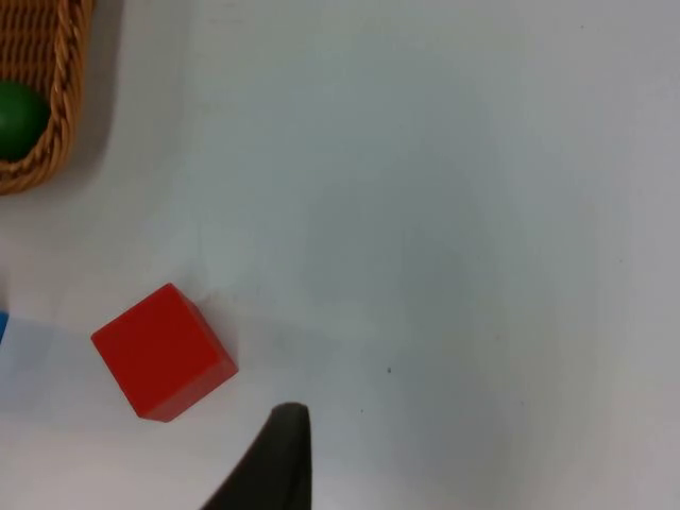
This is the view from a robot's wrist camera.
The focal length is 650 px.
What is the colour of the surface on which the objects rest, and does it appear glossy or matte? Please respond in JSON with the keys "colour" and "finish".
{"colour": "white", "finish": "glossy"}
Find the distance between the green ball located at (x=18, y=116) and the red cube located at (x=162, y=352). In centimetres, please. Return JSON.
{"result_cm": 15.8}
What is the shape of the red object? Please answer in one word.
Cube
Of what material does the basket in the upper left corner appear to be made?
Woven wicker
